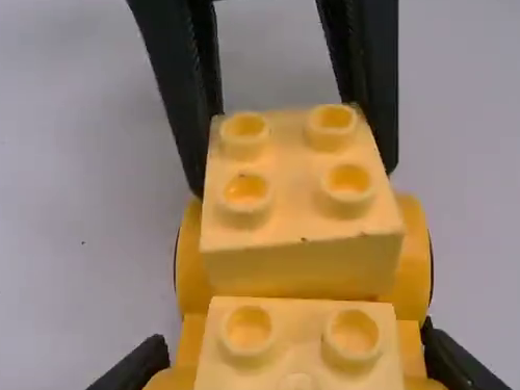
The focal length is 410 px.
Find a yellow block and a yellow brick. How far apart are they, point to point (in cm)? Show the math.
Yellow block: pixel (301, 222), depth ~ 7.2 cm
Yellow brick: pixel (299, 375), depth ~ 6.2 cm
Gap in the image plane ~ 2.3 cm
Depth gap = 7.2 - 6.2 = 1.0 cm
Distance = sqrt(gap in the image plane**2 + depth gap**2) = sqrt(2.3**2 + 1.0**2) = 2.5 cm
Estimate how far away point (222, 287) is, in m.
0.077
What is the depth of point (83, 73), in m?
0.187
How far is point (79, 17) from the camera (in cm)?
22.3
